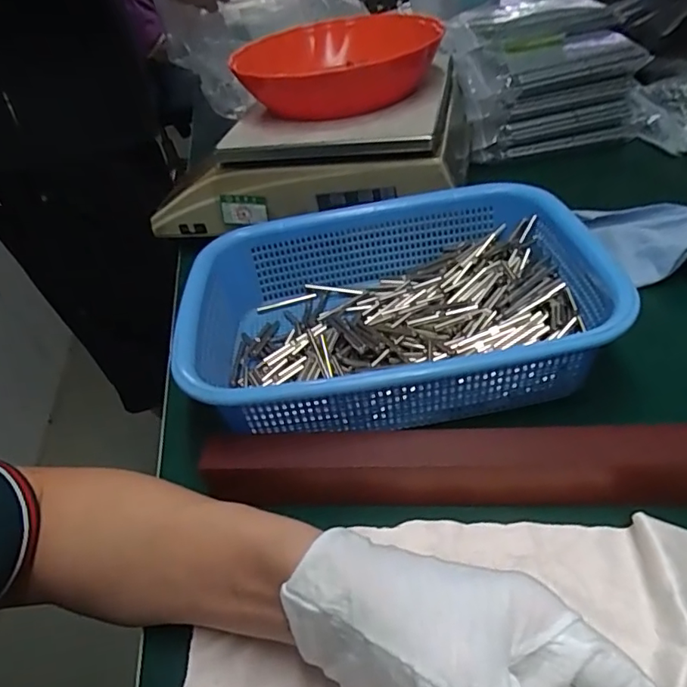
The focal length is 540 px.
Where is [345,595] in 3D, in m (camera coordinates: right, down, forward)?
(0.001, 0.091, 0.195)

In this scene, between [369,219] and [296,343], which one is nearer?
[296,343]

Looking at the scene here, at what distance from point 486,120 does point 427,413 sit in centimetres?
40.5

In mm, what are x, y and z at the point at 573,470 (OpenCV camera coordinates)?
(125, 70, 295)

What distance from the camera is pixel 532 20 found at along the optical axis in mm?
622

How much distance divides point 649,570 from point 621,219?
13.40 inches

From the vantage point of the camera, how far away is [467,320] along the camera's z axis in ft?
1.30

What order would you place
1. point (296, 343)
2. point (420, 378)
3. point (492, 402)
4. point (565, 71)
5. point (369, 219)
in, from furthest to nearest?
point (565, 71), point (369, 219), point (296, 343), point (492, 402), point (420, 378)

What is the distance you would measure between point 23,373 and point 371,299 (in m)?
1.60

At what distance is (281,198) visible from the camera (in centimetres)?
51.3

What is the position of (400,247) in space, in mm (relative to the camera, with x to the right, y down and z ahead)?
(50, -83, 470)

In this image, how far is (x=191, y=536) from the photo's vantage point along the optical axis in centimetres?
24.7

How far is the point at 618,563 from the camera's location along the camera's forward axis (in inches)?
10.79

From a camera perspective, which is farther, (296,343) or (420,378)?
(296,343)

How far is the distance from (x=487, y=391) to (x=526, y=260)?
136 millimetres

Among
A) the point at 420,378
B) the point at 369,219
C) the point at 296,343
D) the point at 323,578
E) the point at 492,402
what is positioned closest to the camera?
the point at 323,578

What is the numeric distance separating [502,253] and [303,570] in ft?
1.02

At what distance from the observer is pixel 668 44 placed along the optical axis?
0.67 meters

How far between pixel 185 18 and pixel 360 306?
557mm

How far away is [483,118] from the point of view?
0.60 metres

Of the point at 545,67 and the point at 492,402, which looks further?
the point at 545,67

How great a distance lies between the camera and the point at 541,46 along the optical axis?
1.986 feet

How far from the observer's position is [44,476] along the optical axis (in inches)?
12.07
